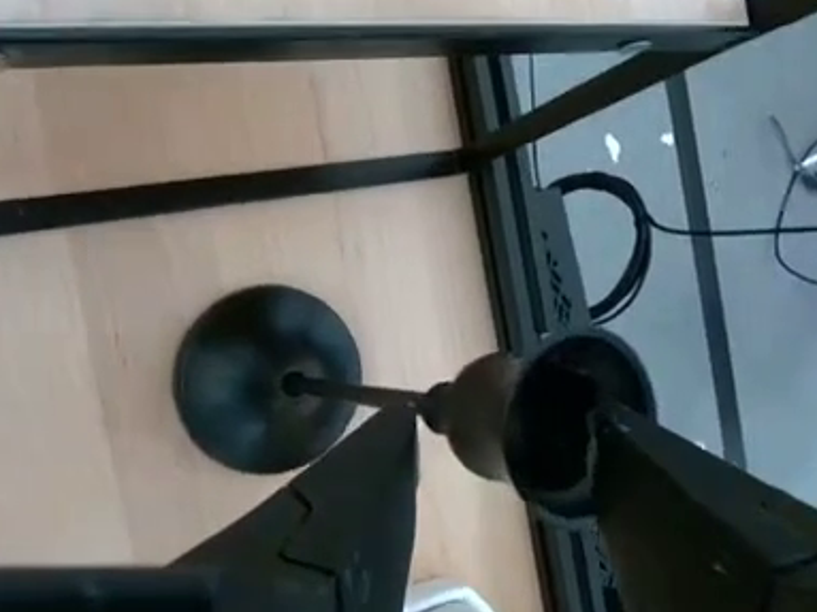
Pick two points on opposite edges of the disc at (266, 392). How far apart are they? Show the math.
True size: about 6.7 cm
Edge pixels: (266, 286), (266, 472)
Size in pixels = 472 - 286 = 186 px
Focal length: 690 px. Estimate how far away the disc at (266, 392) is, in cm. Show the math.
Distance from the camera = focal length * true size / size in pixels = 690 * 6.7 / 186 = 24.9 cm
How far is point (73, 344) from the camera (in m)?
0.224
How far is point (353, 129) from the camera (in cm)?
27.4
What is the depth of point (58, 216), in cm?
22.3
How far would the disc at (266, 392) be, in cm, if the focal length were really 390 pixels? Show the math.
Distance from the camera = focal length * true size / size in pixels = 390 * 6.7 / 186 = 14.0 cm
